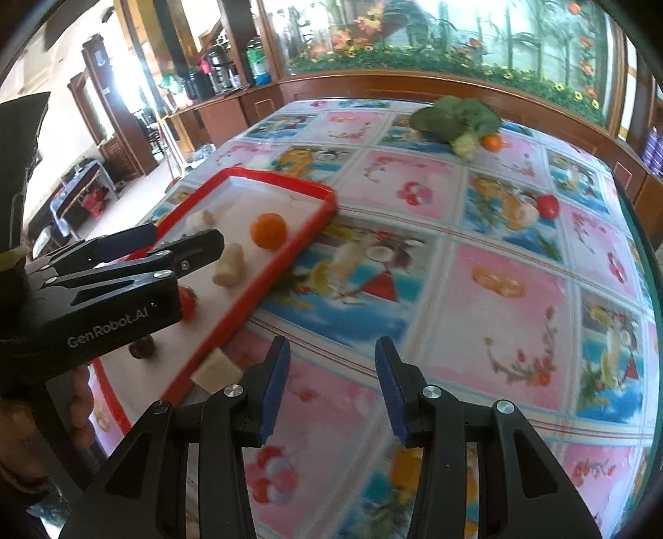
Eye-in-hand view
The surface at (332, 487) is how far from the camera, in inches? 4.7 inches
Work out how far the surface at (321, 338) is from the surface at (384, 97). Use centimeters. 122.9 centimeters
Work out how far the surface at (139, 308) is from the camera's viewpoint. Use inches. 2.6 inches
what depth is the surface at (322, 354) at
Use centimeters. 17.6 centimeters
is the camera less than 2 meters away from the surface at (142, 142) no
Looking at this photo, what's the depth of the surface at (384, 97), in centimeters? 97.8 centimeters
